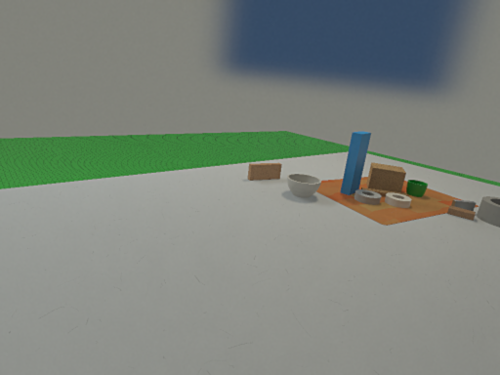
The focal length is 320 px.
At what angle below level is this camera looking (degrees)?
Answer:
18 degrees.
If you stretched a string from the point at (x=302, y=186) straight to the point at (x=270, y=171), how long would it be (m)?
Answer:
0.171 metres.
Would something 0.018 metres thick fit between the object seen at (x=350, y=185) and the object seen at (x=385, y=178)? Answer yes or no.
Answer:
Yes.
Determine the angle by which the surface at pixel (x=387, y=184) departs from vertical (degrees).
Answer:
0 degrees.
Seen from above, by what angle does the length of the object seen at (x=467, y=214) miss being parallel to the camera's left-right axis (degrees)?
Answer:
36 degrees.
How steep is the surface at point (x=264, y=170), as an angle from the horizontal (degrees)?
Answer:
89 degrees.
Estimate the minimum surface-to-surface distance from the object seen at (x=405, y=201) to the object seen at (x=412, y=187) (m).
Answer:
0.080 metres.
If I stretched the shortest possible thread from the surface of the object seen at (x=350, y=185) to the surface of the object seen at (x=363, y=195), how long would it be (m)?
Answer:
0.014 metres.
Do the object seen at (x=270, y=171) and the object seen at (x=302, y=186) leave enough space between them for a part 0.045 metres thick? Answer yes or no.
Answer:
Yes.
